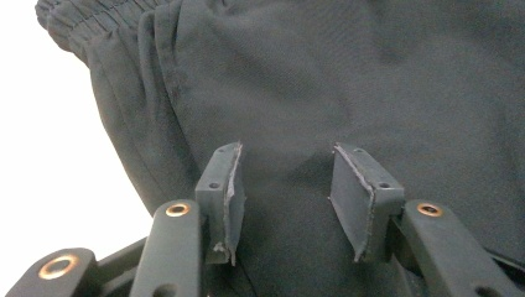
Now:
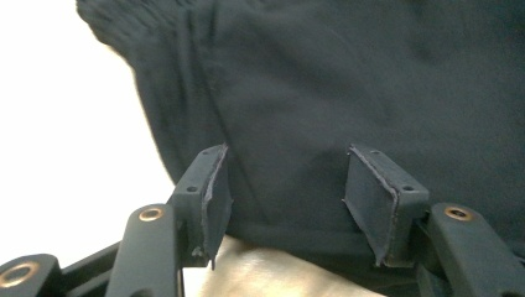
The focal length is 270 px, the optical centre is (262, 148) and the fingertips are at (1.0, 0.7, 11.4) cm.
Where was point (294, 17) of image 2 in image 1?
[256, 20]
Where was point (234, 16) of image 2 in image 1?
[196, 20]
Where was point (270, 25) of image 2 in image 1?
[232, 28]
